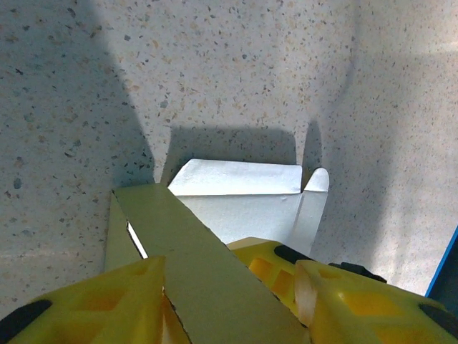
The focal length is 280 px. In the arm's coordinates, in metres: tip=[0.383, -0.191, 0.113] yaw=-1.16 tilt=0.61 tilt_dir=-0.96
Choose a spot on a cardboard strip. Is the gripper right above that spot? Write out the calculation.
Cardboard strip: at (215, 280)
Where the gripper would land: (232, 274)
Error right in the picture ≈ -0.007 m
Error up in the picture ≈ 0.000 m
Picture right, in the arm's axes = (cos(yaw), sin(yaw)) = (cos(-1.16), sin(-1.16)) = (0.399, -0.917)
Picture up, in the arm's axes = (-sin(yaw), cos(yaw)) = (0.917, 0.399)
Move = error right × picture right + error up × picture up = -0.007 × (0.399, -0.917) + 0.000 × (0.917, 0.399) = (-0.003, 0.006) m
Goal = tip + move = (0.383, -0.191) + (-0.003, 0.006) = (0.380, -0.185) m
Distance to move = √((-0.003)² + 0.006²) = 0.007 m
Lined up (within 0.02 m)? 0.007 < 0.02, so yes
